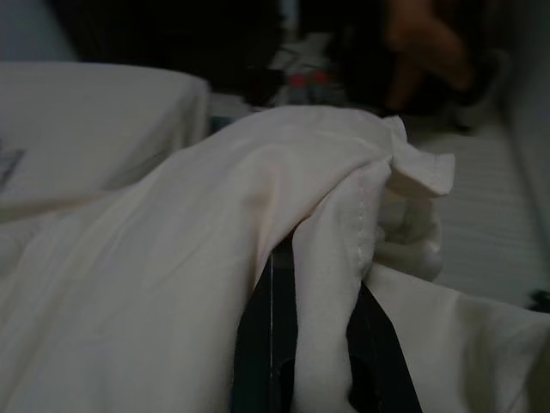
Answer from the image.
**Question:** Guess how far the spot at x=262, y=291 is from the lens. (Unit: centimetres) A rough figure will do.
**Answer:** about 7 centimetres

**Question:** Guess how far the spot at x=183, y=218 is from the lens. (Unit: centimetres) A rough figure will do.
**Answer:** about 11 centimetres

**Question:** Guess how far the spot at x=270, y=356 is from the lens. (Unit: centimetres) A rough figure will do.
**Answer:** about 6 centimetres

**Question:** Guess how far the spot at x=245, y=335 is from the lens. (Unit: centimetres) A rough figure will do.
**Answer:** about 7 centimetres

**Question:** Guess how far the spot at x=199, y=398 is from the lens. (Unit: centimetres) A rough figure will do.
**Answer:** about 7 centimetres

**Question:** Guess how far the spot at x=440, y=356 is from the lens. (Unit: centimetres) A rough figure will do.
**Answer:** about 9 centimetres

